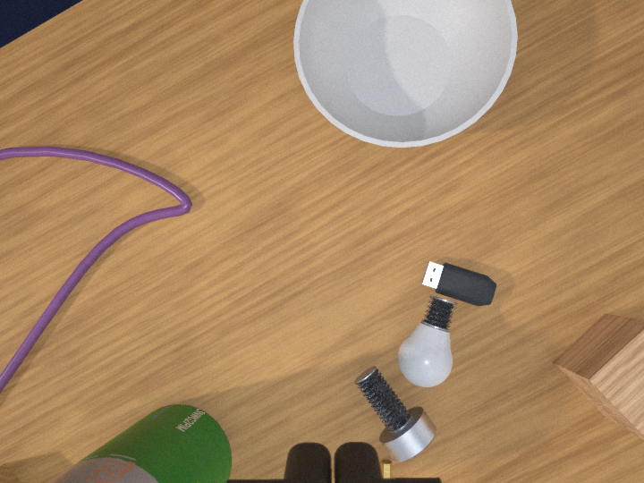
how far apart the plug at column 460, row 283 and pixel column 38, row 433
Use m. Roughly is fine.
0.28

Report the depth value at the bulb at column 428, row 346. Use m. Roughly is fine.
0.24

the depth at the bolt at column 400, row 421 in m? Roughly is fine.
0.24

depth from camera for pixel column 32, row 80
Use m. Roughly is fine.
0.30

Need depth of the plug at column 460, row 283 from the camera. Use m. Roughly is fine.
0.26

